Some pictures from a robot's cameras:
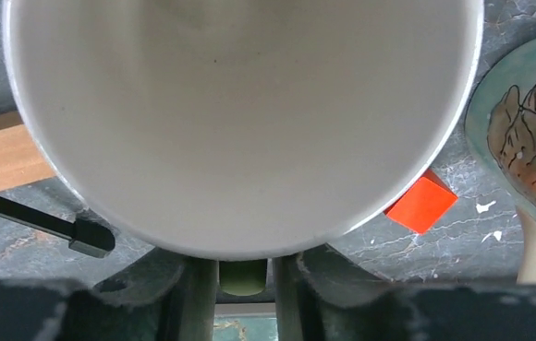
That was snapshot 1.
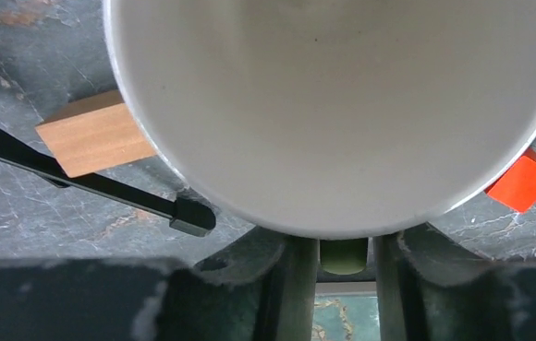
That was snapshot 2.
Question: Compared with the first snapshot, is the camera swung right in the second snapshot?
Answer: no

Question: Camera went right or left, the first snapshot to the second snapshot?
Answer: left

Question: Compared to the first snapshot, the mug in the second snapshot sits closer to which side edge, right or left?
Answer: right

